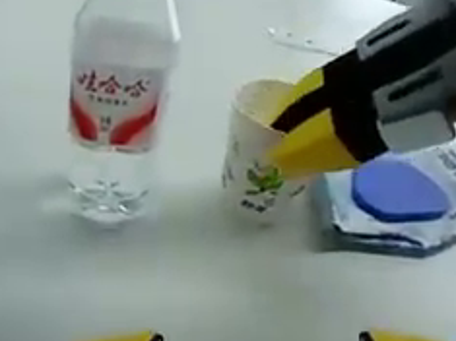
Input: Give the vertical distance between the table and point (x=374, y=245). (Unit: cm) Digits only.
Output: 0.0
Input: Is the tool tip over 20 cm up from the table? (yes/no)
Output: no
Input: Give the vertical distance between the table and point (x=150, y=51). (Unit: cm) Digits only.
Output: 11.5
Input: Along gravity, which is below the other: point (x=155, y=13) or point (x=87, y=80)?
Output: point (x=87, y=80)
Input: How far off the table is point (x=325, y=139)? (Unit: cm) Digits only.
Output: 10.1
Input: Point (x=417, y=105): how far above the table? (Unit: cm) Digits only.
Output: 13.9
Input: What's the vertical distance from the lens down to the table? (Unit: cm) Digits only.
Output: 19.6
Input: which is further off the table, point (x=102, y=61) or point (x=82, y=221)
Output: point (x=102, y=61)
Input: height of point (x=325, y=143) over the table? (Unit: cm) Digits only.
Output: 9.9
